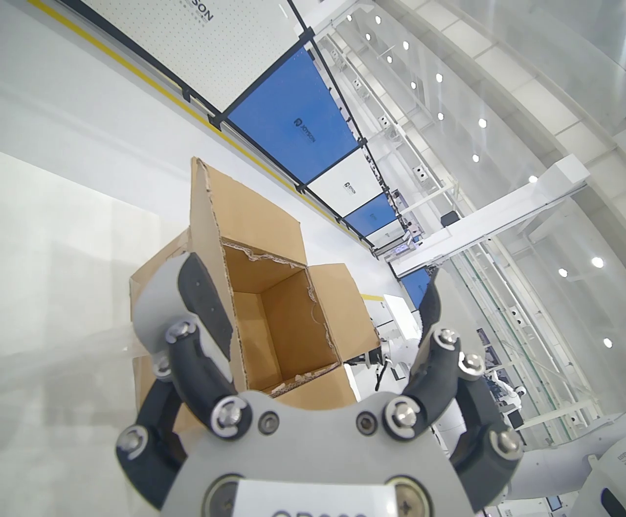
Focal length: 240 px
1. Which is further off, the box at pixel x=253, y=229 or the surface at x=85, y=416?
Of the box at pixel x=253, y=229 and the surface at x=85, y=416, the one sitting further away is the box at pixel x=253, y=229.
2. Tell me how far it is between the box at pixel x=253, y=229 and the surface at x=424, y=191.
Measured in 3D, the distance from the box at pixel x=253, y=229 to the surface at x=424, y=191 is 6.72 m.
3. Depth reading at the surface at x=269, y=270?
From the viewpoint of this photo, the surface at x=269, y=270 is 0.50 m away.
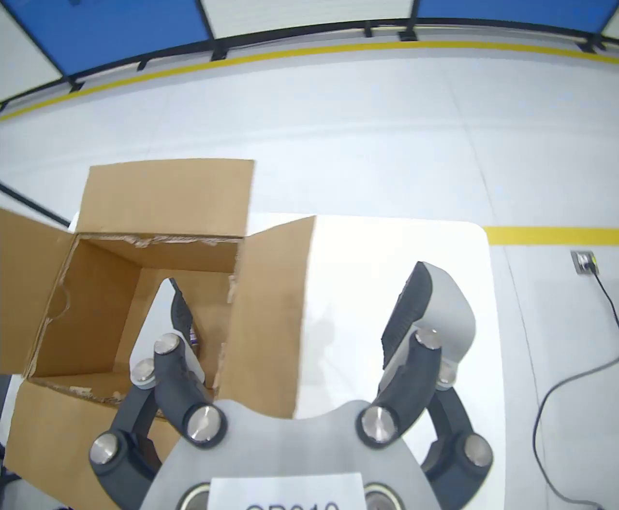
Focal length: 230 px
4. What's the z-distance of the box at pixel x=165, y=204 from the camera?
The box at pixel x=165, y=204 sits 0.35 m from the camera.
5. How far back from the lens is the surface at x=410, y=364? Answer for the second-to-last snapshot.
The range from the camera to the surface at x=410, y=364 is 0.62 m.
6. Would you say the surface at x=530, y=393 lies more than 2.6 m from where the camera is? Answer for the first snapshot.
Yes
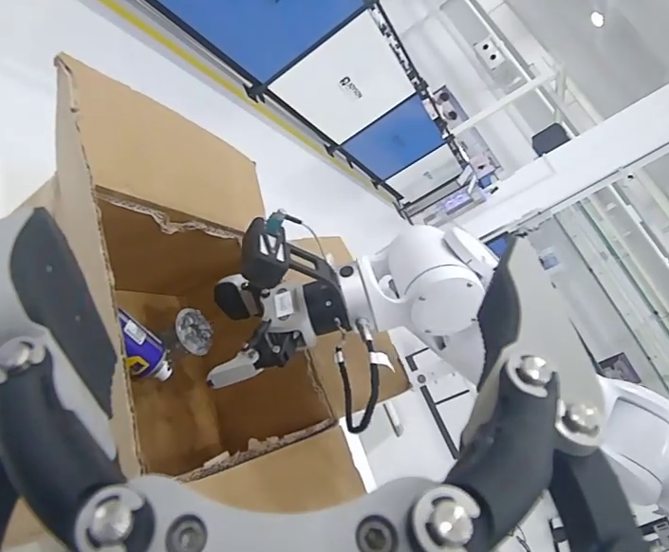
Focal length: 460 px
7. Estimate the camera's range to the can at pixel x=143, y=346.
The camera sees the can at pixel x=143, y=346 at a depth of 0.47 m.
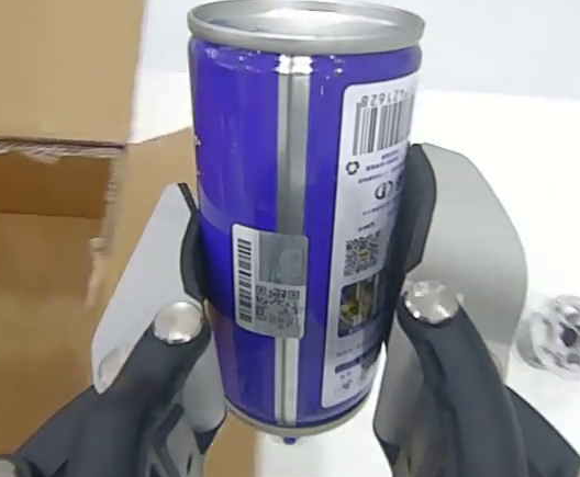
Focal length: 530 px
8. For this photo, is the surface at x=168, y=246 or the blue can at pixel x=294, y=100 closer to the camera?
Of the surface at x=168, y=246 and the blue can at pixel x=294, y=100, the lower depth value goes to the blue can at pixel x=294, y=100.
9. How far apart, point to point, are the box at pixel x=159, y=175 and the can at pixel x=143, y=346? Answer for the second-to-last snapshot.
The box at pixel x=159, y=175 and the can at pixel x=143, y=346 are 0.18 m apart.
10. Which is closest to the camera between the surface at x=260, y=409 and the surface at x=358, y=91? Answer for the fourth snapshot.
Of the surface at x=260, y=409 and the surface at x=358, y=91, the camera is closer to the surface at x=358, y=91.
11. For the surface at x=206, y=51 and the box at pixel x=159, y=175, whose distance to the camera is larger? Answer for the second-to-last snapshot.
Of the two, the surface at x=206, y=51 and the box at pixel x=159, y=175, the farther is the surface at x=206, y=51.
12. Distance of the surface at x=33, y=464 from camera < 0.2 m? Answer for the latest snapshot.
Yes
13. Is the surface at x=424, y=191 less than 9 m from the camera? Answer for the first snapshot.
Yes
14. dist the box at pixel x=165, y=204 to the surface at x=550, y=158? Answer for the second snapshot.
Between the box at pixel x=165, y=204 and the surface at x=550, y=158, the distance is 1.82 m.
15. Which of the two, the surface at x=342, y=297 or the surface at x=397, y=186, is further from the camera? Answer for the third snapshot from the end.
Seen from the camera, of the surface at x=342, y=297 and the surface at x=397, y=186 the further one is the surface at x=397, y=186.
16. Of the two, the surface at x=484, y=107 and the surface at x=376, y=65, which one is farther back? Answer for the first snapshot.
From the camera's viewpoint, the farther of the surface at x=484, y=107 and the surface at x=376, y=65 is the surface at x=376, y=65.
